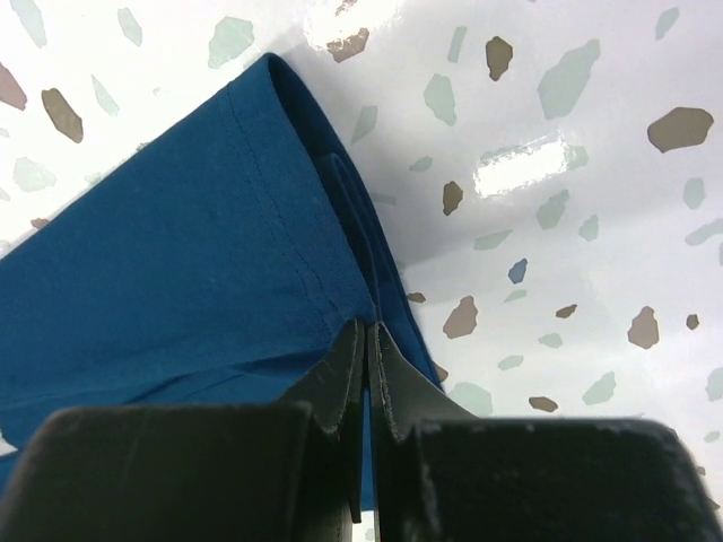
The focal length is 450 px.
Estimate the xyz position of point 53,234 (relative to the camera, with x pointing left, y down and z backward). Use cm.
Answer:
(13.4, -1.9, -18.6)

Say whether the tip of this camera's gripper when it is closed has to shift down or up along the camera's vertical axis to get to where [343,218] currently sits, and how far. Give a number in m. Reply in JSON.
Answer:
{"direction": "up", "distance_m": 0.040}

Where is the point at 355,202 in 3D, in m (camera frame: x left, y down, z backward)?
(0.006, -0.028, -0.165)

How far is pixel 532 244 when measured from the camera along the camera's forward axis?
170 millimetres

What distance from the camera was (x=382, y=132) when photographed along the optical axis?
0.517 feet

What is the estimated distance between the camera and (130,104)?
16.4 cm

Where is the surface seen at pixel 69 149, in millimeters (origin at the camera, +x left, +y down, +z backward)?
(120, -51, -175)

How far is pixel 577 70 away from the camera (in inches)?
5.53

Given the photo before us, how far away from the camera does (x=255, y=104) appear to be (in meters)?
0.144

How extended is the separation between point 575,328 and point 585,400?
0.042m

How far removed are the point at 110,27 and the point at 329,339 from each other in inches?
5.37

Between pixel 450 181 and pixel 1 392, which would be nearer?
pixel 450 181

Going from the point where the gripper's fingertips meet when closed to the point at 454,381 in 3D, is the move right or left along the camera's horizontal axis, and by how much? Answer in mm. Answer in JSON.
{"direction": "right", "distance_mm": 41}

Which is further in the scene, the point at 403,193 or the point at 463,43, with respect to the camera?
the point at 403,193

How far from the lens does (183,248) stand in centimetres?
17.7

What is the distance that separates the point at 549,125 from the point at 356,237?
0.077 meters

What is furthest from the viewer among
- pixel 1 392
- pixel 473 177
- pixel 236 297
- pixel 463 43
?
pixel 1 392

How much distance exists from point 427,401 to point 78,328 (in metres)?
0.189

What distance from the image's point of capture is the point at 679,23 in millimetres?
131

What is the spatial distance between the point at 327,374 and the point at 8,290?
190 millimetres

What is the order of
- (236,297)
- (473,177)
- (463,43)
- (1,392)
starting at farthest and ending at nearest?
(1,392)
(236,297)
(473,177)
(463,43)

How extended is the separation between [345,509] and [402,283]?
0.126 m

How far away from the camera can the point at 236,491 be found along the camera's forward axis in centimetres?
3.0

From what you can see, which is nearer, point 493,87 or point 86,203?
point 493,87

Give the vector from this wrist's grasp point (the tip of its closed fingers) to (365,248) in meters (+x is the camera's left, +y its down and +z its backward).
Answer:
(0.001, -0.029, -0.018)

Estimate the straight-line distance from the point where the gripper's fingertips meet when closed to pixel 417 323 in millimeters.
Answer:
50

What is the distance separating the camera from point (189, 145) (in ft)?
0.514
